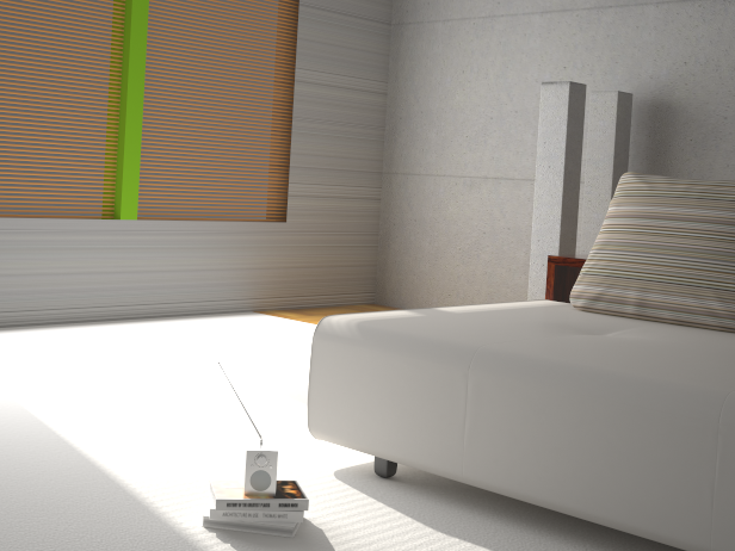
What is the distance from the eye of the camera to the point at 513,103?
25.8 ft

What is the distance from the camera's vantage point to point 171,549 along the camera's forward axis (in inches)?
111

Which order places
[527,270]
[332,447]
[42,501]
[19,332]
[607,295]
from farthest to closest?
[527,270]
[19,332]
[607,295]
[332,447]
[42,501]

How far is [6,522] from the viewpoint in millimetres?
2910

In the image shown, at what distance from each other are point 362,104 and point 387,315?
15.7 ft

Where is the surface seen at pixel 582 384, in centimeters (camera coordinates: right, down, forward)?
(60, 30, 307)

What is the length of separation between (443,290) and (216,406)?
13.2 feet

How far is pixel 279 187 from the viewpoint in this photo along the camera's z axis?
26.8 ft

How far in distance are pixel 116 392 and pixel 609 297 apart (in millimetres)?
2157

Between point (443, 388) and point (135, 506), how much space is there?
3.32 ft

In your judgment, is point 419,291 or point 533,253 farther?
point 419,291

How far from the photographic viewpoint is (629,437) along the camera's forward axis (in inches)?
117

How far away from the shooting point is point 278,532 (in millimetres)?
3001

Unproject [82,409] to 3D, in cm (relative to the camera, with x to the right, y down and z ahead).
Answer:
(-117, 55, 431)

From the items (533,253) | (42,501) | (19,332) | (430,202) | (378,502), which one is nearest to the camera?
(42,501)

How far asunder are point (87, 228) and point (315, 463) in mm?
3379

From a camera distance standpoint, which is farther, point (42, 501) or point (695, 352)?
point (695, 352)

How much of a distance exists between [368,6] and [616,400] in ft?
19.6

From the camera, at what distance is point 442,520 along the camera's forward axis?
3265mm

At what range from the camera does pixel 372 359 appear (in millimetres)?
3563

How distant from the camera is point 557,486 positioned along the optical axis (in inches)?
123

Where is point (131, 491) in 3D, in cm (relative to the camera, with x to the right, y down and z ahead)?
(-73, 67, 328)

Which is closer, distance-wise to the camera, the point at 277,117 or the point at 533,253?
the point at 533,253
